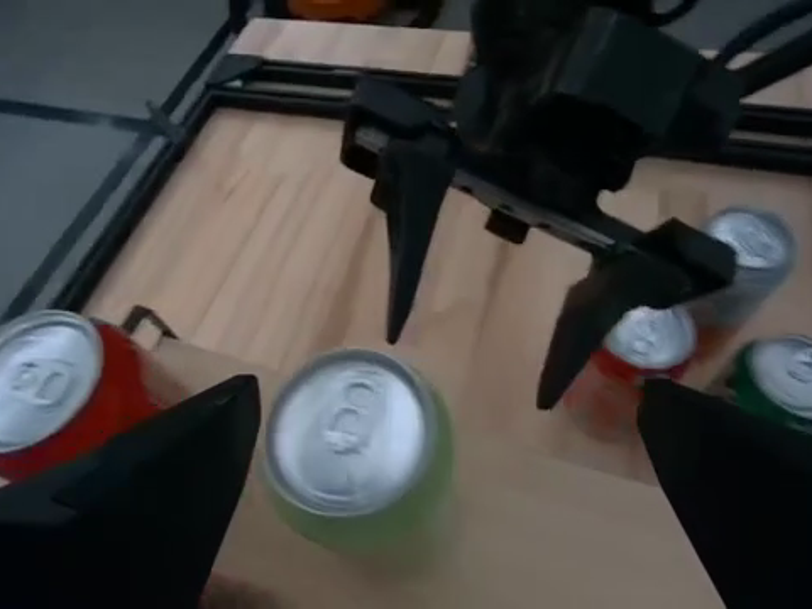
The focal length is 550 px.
Toward the green can @ x=785, y=381: must the red can @ x=46, y=395 shift left or right in the frame?
=> Right
If someone dragged the red can @ x=46, y=395 to the green can @ x=785, y=381, would that drag bring the object closer to the camera or farther from it?
=> Farther
